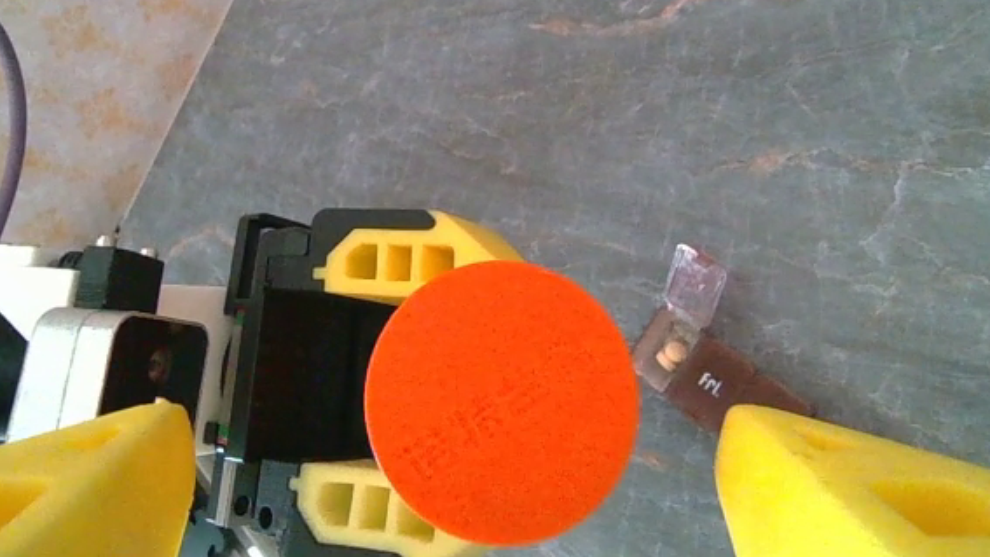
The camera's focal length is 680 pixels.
**Question:** With the gripper opened to 30 millimeters, will the round orange cap near (503, 383) fit between the fingers? (yes/no)
**Answer:** No

